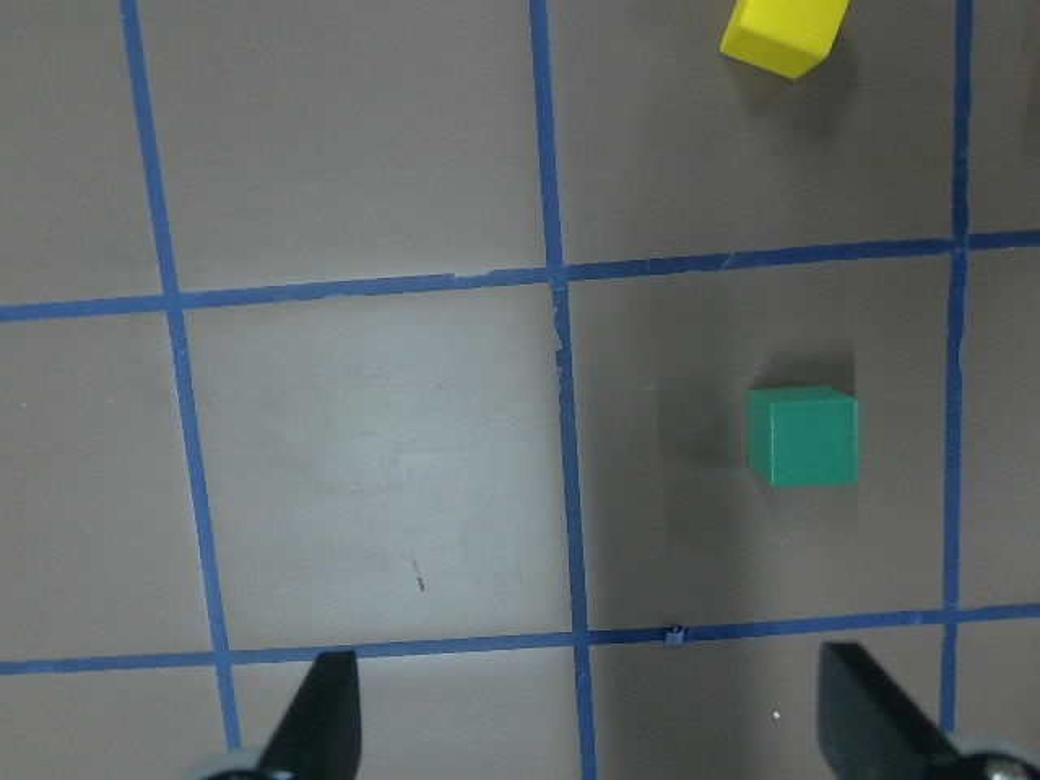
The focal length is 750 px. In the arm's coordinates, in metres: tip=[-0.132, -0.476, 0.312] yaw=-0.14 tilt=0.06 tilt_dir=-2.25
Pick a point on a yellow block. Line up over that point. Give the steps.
Yellow block: pixel (782, 36)
Going straight down, the gripper lands at: (558, 406)
Error right in the image ≈ 0.117 m
Error up in the image ≈ 0.203 m
Image right, in the arm's axes = (cos(yaw), sin(yaw)) = (cos(-0.14), sin(-0.14)) = (0.990, -0.140)
Image up, in the arm's axes = (-sin(yaw), cos(yaw)) = (0.140, 0.990)
Move = error right * image right + error up * image up = 0.117 * (0.990, -0.140) + 0.203 * (0.140, 0.990) = (0.144, 0.185) m
Target = tip + move = (-0.132, -0.476) + (0.144, 0.185) = (0.012, -0.291) m
Distance to move = sqrt(0.144^2 + 0.185^2) = 0.234 m
Lined up to begin with (within 0.02 m)? 0.234 >= 0.02, so no
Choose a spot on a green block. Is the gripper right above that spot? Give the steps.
Green block: pixel (803, 429)
Going straight down, the gripper lands at: (558, 406)
Error right in the image ≈ 0.137 m
Error up in the image ≈ -0.007 m
Image right, in the arm's axes = (cos(yaw), sin(yaw)) = (cos(-0.14), sin(-0.14)) = (0.990, -0.140)
Image up, in the arm's axes = (-sin(yaw), cos(yaw)) = (0.140, 0.990)
Move = error right * image right + error up * image up = 0.137 * (0.990, -0.140) + (-0.007) * (0.140, 0.990) = (0.135, -0.026) m
Target = tip + move = (-0.132, -0.476) + (0.135, -0.026) = (0.003, -0.502) m
Distance to move = sqrt(0.135^2 + (-0.026)^2) = 0.137 m
Lined up (within 0.02 m)? 0.137 >= 0.02, so no
